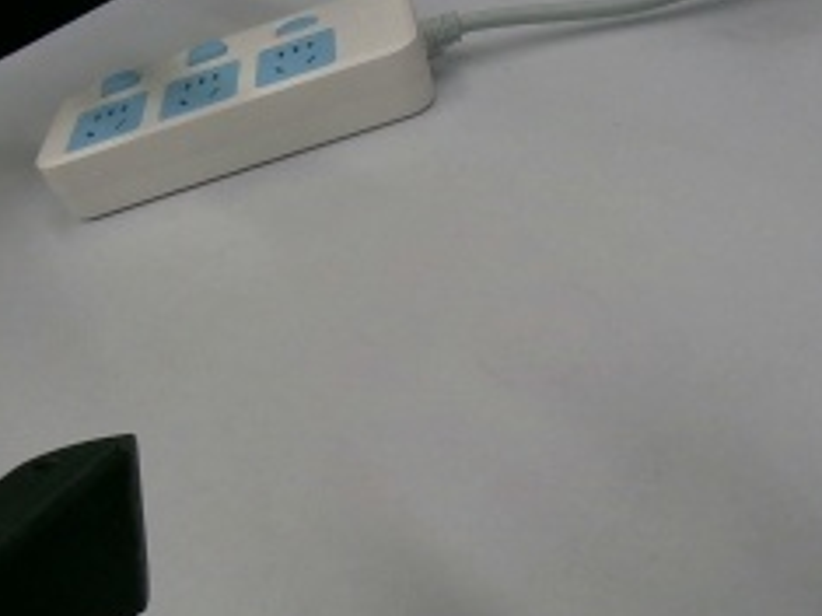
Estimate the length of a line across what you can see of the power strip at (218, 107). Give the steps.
True size ≈ 15.9 cm
Endpoints: (41, 165), (420, 42)
Size in pixels = √((420 - 41)² + (165 - 42)²) = 398 px
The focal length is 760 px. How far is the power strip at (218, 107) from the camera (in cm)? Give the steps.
Depth = focal length × true size / size in pixels = 760 × 15.9 / 398 = 30.4 cm
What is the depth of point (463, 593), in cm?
17.3
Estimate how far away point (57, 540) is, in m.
0.08
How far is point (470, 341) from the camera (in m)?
0.22
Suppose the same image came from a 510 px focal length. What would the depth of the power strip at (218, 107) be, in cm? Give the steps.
Depth = focal length × true size / size in pixels = 510 × 15.9 / 398 = 20.4 cm
